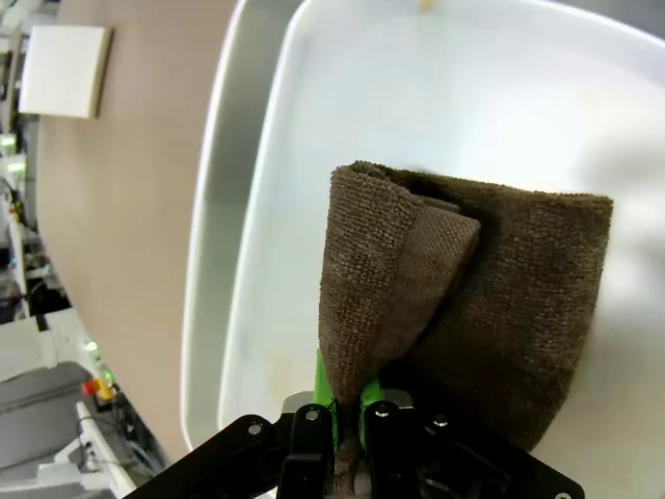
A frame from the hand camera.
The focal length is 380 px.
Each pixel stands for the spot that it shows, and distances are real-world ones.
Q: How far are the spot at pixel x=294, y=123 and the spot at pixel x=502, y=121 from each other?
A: 9.7 cm
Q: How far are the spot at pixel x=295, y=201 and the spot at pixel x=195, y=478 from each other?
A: 13.5 cm
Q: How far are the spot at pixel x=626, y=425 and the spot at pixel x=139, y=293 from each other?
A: 36.6 cm
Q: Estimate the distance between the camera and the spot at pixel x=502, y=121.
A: 12.0 cm
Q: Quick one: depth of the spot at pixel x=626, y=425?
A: 10.1 cm
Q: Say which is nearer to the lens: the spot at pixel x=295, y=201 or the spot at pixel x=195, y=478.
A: the spot at pixel x=195, y=478
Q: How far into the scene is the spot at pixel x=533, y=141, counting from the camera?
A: 11.4 cm
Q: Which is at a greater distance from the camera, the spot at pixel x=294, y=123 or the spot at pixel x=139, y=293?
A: the spot at pixel x=139, y=293
